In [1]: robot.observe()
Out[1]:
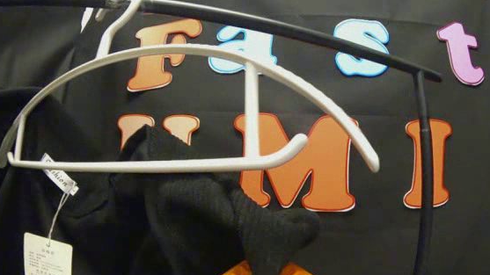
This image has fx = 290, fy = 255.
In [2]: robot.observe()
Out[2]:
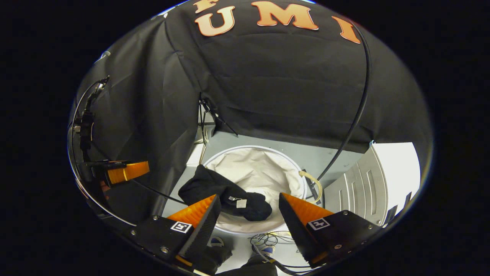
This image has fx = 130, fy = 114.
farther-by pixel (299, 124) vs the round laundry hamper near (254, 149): 50 centimeters
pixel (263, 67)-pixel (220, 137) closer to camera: pixel (263, 67)
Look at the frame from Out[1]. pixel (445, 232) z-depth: 69 centimeters
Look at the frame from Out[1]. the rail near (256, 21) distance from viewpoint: 28 centimeters
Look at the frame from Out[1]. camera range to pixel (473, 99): 71 centimeters
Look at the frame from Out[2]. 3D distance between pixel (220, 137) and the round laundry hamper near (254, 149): 92 centimeters
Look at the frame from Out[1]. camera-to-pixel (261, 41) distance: 95 centimeters
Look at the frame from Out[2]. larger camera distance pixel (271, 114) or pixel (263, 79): pixel (271, 114)
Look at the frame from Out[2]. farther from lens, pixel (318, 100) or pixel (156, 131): pixel (156, 131)
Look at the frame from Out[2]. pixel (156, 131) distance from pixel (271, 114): 106 centimeters
